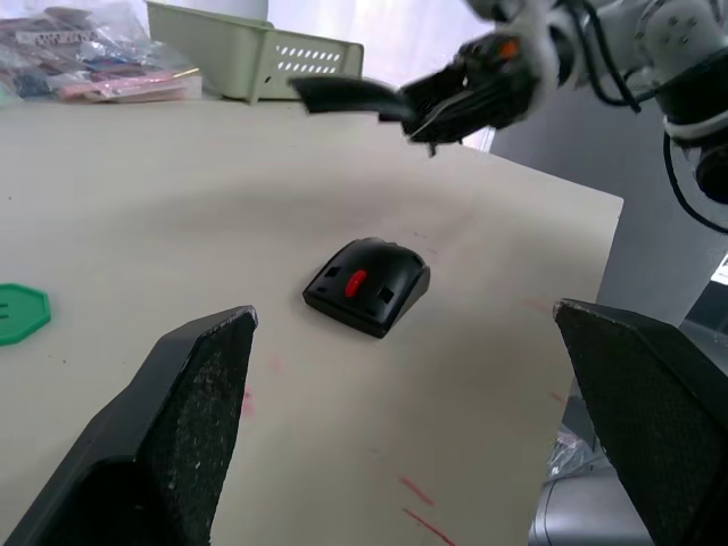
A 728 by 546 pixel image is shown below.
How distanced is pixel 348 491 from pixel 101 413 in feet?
0.40

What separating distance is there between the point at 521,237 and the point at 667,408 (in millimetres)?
398

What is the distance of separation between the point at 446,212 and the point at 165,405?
433 millimetres

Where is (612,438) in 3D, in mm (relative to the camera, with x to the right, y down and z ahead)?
(45, 30, 81)

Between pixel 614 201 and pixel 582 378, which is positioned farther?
pixel 614 201

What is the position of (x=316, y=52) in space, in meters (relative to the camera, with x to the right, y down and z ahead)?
(-0.089, -0.414, 0.841)

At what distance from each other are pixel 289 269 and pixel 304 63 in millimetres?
658

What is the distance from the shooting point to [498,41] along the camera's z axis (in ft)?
1.01

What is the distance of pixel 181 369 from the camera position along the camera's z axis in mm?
67

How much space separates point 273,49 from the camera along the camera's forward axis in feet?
2.48

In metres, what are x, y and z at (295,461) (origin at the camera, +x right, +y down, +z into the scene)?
(-0.026, 0.071, 0.168)

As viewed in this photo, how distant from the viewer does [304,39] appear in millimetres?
799

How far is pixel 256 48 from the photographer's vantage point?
2.364 ft

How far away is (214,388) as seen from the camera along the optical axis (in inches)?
3.01

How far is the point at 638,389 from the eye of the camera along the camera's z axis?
0.240 ft

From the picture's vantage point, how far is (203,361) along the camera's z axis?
7.2cm

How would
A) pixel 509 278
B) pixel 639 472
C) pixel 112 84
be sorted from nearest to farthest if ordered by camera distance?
1. pixel 639 472
2. pixel 509 278
3. pixel 112 84

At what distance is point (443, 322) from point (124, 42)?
2.189ft

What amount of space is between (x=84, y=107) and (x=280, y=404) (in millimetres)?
551

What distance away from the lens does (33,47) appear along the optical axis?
561 mm

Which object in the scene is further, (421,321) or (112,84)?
(112,84)

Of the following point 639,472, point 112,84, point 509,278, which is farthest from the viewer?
point 112,84

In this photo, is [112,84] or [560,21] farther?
[112,84]
